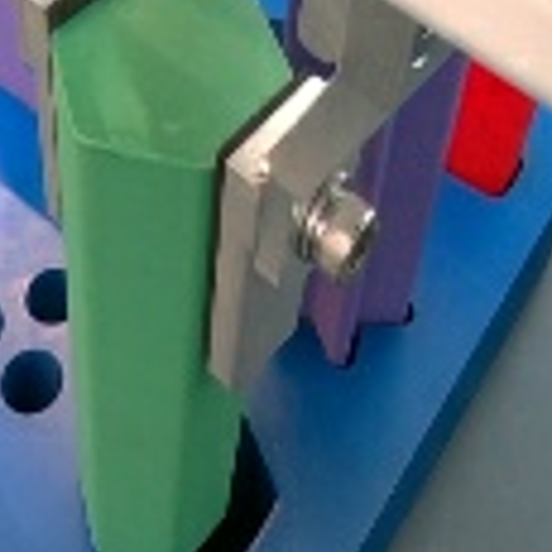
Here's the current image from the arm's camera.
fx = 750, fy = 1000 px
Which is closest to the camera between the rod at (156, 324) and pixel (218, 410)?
Closer: the rod at (156, 324)

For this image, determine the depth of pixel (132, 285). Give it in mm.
Its depth is about 128 millimetres.

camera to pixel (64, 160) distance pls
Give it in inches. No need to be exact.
I'd say 5 inches.

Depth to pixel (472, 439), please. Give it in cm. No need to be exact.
Approximately 28 centimetres.

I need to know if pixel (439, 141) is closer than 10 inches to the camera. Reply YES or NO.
YES.

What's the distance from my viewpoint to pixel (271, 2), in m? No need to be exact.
Depth: 0.32 metres.

